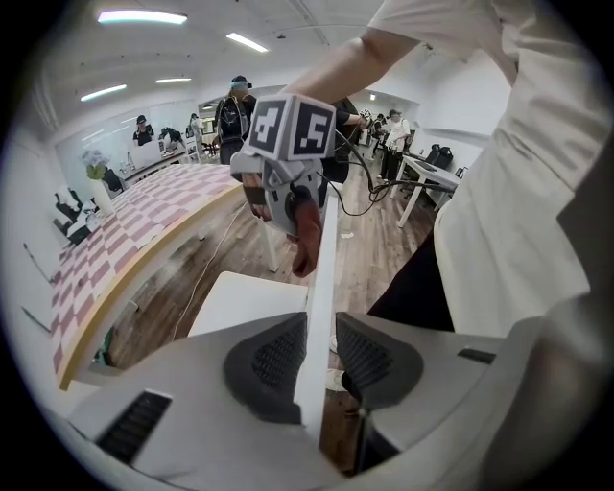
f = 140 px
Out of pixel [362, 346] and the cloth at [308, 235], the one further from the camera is the cloth at [308, 235].
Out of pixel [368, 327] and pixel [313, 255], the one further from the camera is pixel [313, 255].
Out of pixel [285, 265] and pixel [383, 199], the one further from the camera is pixel [383, 199].
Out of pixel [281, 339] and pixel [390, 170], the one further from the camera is pixel [390, 170].
